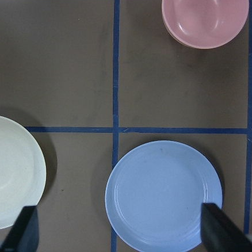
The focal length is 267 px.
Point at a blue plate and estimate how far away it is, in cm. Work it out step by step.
Pixel: (162, 195)
Edges: (105, 196), (222, 196)
Span in the image = 222 - 105 = 117 px
Real span ≈ 20.3 cm
Depth = focal length * real span / span in the image = 267 * 20.3 / 117 = 46.3 cm
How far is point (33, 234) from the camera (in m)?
0.137
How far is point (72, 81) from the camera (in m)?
0.481
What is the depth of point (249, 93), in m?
0.476
